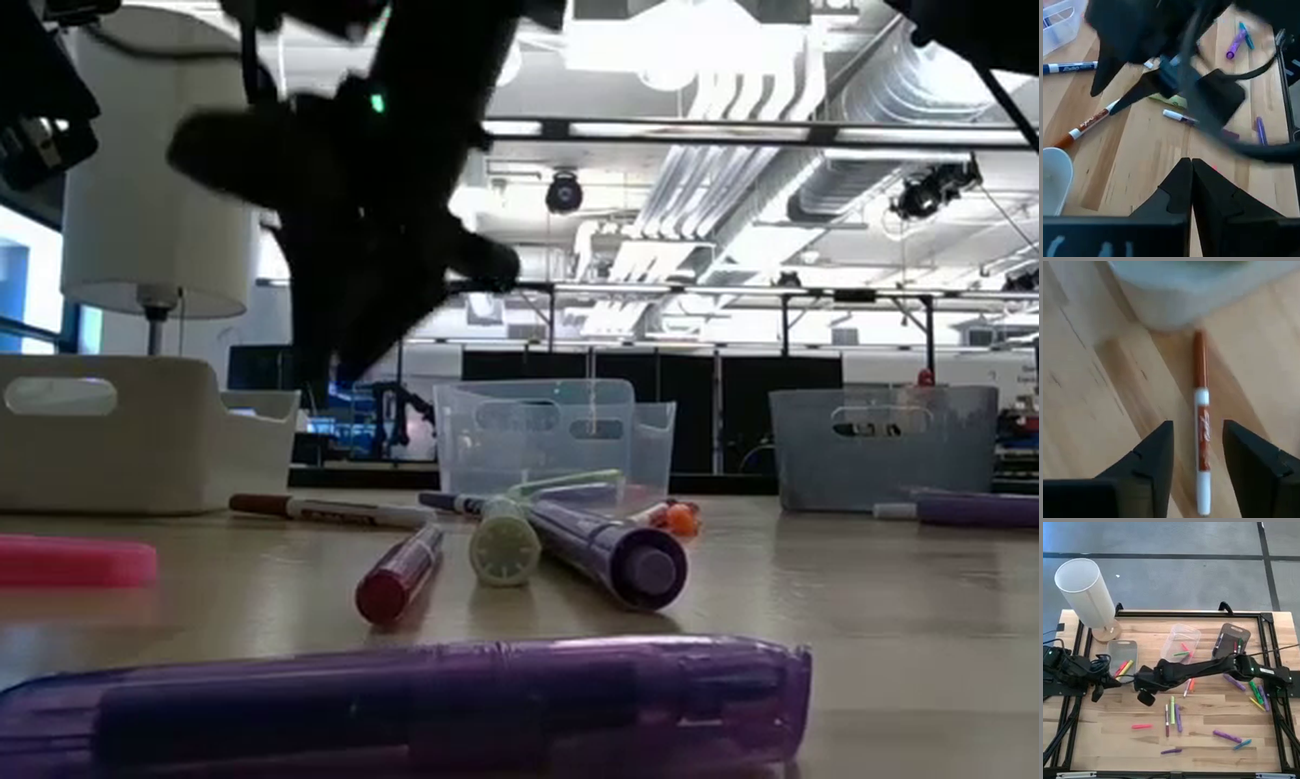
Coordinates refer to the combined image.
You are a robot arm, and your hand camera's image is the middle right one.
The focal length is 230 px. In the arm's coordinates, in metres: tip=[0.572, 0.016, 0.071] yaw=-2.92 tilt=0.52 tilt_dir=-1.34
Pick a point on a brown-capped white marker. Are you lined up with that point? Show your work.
Brown-capped white marker: at (1200, 421)
Going straight down, the gripper lands at: (1192, 428)
Gap right in the image: about 0.006 m
Gap up in the image: about 0.005 m
Image right, in the arm's axes = (cos(yaw), sin(yaw)) = (cos(-2.92), sin(-2.92)) = (-0.976, -0.220)
Image up, in the arm's axes = (-sin(yaw), cos(yaw)) = (0.220, -0.976)
Move = gap right * image right + gap up * image up = 0.006 * (-0.976, -0.220) + 0.005 * (0.220, -0.976) = (-0.005, -0.006) m
Goal = tip + move = (0.572, 0.016) + (-0.005, -0.006) = (0.567, 0.010) m
Length of the move = sqrt((-0.005)^2 + (-0.006)^2) = 0.008 m
Lined up (within 0.02 m)? 0.008 < 0.02, so yes
